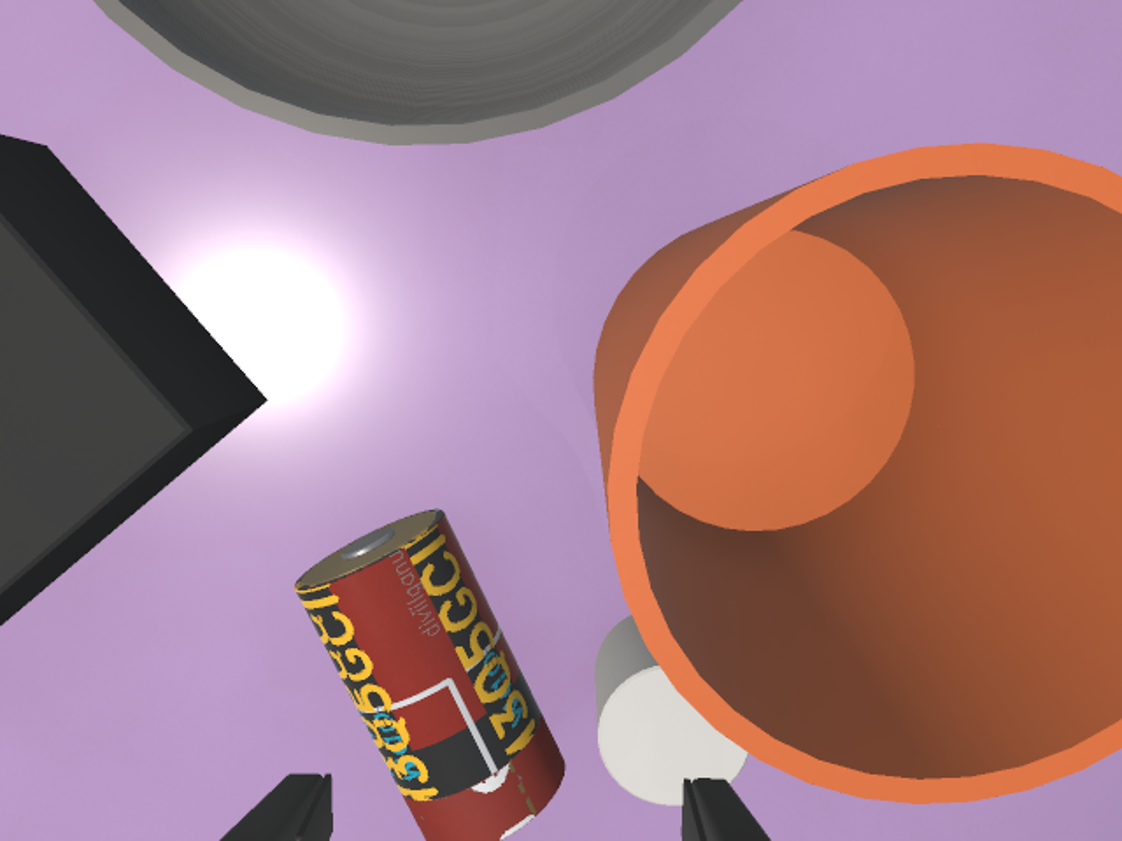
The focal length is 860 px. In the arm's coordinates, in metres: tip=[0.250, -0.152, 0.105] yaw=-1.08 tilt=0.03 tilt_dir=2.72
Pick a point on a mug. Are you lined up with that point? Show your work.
Mug: at (882, 472)
Where the gripper would land: (513, 758)
Offset right in the image ≈ 0.076 m
Offset up in the image ≈ 0.053 m
Image right, in the arm's axes = (cos(yaw), sin(yaw)) = (cos(-1.08), sin(-1.08)) = (0.471, -0.882)
Image up, in the arm's axes = (-sin(yaw), cos(yaw)) = (0.882, 0.471)
Move = offset right · image right + offset up · image up = 0.076 · (0.471, -0.882) + 0.053 · (0.882, 0.471) = (0.083, -0.042) m
Target = tip + move = (0.250, -0.152) + (0.083, -0.042) = (0.333, -0.194) m
Length of the move = √(0.083² + (-0.042)²) = 0.093 m
Lined up (within 0.02 m)? 0.093 ≥ 0.02, so no
